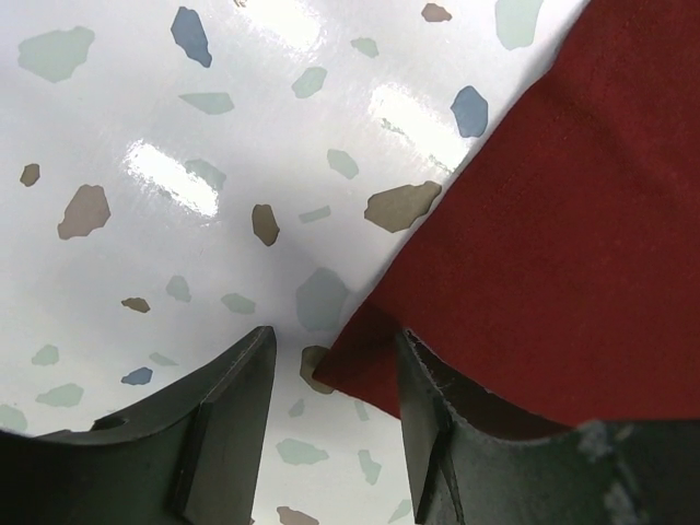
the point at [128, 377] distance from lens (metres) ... 0.150
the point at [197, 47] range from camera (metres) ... 0.122
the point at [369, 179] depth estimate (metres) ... 0.139
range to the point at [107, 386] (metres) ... 0.150
